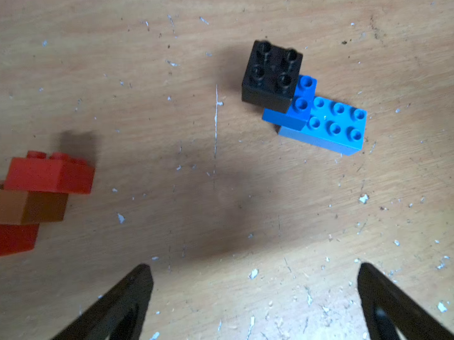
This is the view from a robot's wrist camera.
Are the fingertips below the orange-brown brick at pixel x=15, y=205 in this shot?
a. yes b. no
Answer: a.
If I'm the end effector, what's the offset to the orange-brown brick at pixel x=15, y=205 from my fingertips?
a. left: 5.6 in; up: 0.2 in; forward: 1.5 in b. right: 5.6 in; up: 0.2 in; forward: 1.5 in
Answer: a.
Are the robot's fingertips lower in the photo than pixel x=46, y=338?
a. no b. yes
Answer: a.
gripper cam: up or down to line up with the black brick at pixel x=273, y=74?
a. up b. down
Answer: a.
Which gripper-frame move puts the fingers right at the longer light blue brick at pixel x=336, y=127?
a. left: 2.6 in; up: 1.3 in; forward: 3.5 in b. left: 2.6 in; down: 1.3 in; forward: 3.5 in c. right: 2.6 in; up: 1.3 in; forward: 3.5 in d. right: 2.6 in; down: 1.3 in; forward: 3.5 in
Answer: c.
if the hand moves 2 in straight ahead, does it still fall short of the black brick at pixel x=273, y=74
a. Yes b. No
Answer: a.
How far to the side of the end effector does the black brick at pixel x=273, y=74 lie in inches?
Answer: Right: 0.6 in.
